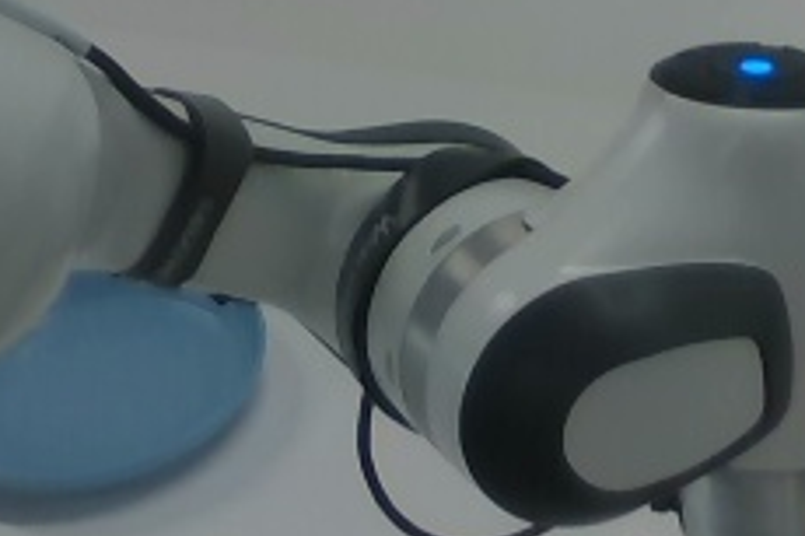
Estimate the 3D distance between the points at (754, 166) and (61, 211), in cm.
22.4
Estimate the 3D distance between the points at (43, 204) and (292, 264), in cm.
18.7
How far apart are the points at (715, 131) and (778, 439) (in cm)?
11.2
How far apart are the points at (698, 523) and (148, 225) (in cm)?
21.9
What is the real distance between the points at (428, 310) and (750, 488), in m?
0.13
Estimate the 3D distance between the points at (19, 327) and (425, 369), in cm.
14.8
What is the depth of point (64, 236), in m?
0.57
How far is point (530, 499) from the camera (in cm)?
65.7
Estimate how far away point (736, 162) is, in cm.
65.9
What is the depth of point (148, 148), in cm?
67.8
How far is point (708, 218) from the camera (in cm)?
65.9
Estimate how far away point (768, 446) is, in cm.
70.2
